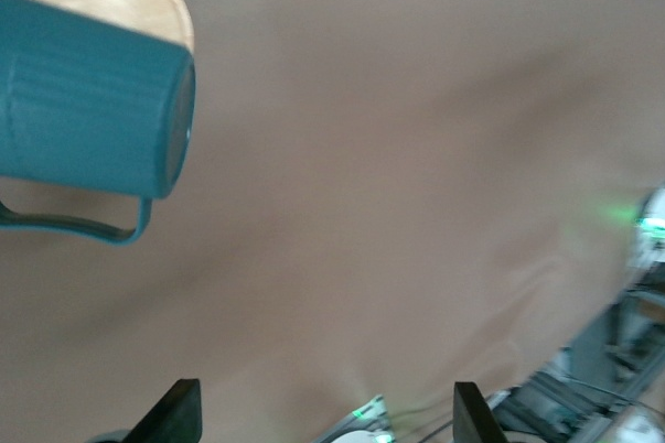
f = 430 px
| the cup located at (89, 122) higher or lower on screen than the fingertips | higher |
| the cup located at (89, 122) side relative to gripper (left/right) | left |
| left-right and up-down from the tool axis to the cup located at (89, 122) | 114mm to the left; 107mm up |
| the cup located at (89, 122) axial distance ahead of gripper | 42mm |
